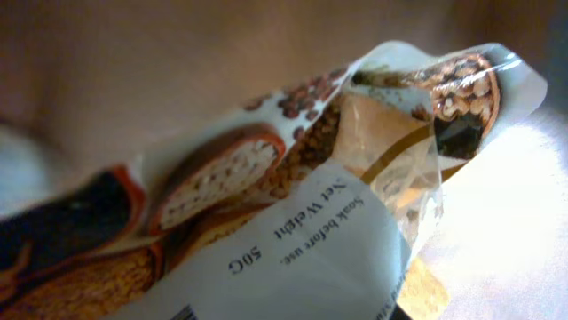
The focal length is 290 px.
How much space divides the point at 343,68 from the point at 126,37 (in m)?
0.10

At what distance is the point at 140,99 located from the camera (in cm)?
14.8

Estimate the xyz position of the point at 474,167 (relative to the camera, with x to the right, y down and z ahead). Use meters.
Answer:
(0.117, 0.004, 0.177)

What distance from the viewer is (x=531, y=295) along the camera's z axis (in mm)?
253

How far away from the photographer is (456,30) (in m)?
0.14

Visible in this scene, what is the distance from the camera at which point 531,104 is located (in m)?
0.15

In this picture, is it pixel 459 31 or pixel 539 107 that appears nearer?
pixel 459 31

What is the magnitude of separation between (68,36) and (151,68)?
3.7cm

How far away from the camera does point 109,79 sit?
0.14m

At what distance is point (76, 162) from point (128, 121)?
0.04 meters

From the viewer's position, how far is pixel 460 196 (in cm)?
19.0

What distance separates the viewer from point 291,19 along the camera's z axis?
13.0 cm

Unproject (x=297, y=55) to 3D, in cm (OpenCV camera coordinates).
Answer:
(0.6, -5.1, 13.9)

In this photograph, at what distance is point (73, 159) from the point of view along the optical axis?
164 millimetres

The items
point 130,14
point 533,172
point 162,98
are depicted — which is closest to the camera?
point 130,14

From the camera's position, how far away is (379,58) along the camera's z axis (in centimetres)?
14.0

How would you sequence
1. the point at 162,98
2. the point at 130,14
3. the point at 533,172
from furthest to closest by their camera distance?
the point at 533,172 → the point at 162,98 → the point at 130,14

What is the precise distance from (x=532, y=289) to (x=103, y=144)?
351 mm

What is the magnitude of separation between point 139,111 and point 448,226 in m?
0.21

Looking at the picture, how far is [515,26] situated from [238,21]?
0.13 metres

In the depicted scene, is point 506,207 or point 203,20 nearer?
point 203,20

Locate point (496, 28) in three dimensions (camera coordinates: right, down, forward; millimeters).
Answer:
(100, -63, 135)

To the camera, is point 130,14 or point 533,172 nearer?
point 130,14
